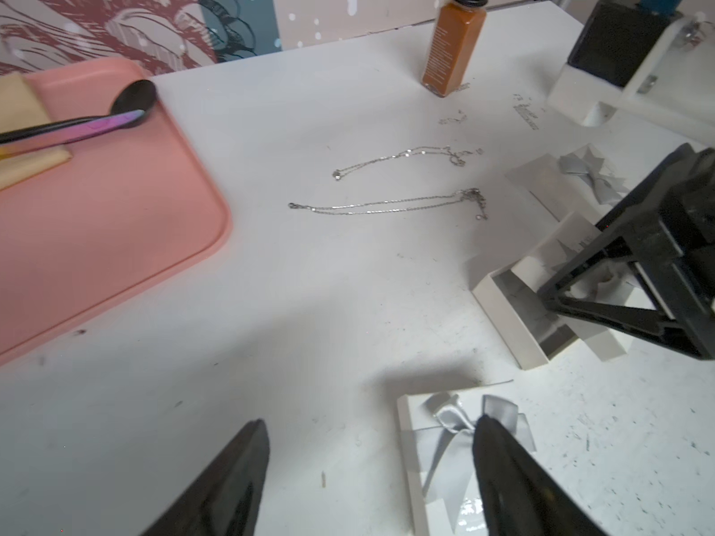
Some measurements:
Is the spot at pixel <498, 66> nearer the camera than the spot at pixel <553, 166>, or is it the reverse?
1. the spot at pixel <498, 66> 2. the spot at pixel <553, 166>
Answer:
2.
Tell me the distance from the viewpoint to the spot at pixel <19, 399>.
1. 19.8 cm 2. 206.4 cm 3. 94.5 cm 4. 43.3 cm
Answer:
1.
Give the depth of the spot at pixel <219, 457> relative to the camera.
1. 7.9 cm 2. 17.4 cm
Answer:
1.
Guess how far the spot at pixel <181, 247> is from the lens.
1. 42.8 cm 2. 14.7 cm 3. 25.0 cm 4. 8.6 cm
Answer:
3.
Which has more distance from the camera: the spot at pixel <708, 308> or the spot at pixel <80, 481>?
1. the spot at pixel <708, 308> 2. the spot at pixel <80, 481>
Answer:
2.
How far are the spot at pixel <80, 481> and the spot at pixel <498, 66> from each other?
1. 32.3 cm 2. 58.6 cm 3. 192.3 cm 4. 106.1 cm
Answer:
2.
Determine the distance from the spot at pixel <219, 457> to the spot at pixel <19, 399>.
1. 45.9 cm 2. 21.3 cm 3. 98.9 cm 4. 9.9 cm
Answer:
2.
